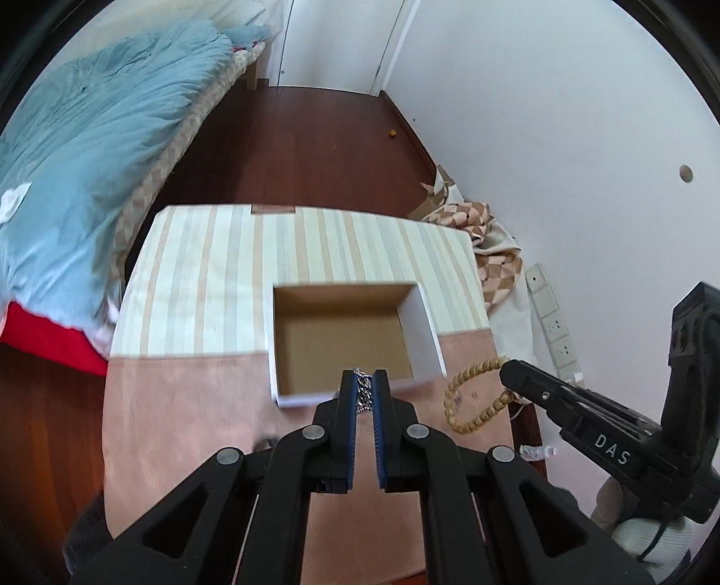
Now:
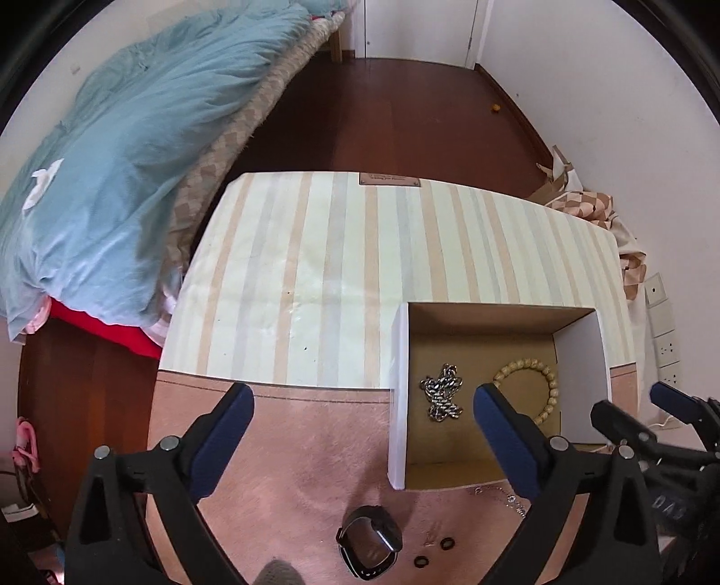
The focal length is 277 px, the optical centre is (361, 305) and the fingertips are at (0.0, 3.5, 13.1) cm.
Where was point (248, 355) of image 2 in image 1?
[176, 338]
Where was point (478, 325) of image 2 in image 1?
[328, 302]
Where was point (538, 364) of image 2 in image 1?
[385, 330]
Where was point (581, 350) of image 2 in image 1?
[413, 317]
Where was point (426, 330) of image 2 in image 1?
[293, 308]
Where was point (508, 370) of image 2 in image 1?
[359, 334]
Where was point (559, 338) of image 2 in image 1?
[400, 311]
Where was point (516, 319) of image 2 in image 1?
[354, 296]
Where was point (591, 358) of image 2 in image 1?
[420, 322]
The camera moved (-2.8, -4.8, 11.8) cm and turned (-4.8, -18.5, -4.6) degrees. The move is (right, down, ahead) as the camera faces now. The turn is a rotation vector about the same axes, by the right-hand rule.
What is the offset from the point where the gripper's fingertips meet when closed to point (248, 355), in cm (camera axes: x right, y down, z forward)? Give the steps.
In image 1: (176, 338)
Lens distortion: large, but it has little effect on this depth
With the camera's turn undone = (176, 338) rotated by (4.8, 18.5, 4.6) degrees = (285, 302)
Shift in y = 302 - 355 = -53 px
Pixels from centre = 302 - 305 = -3 px
Depth = (focal length * move down - pixels from centre * move ahead) / shift = (277 * (-4.8) - (-3) * 11.8) / (-53) = (-1329.6 - (-35.4)) / (-53) = -1294.2 / (-53) = 24.4 cm
Right of the camera ≈ -10.8 cm
Down from the camera ≈ 4.7 cm
From the fingertips = (right, down, depth) - fingertips = (-10.8, 4.7, 24.4) - (0.0, 3.5, 13.1) = (-10.8, 1.2, 11.3) cm
Would the fingertips close on that exact spot? no
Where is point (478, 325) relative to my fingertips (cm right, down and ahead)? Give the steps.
In image 1: (328, 302)
Lens distortion: too large to triangulate
Depth by eye ≈ 21.3 cm
Right of the camera ≈ 9.6 cm
Down from the camera ≈ 1.6 cm
From the fingertips = (right, down, depth) - fingertips = (9.6, 1.6, 21.3) - (0.0, 3.5, 13.1) = (9.6, -1.9, 8.2) cm
Would the fingertips close on that exact spot? no
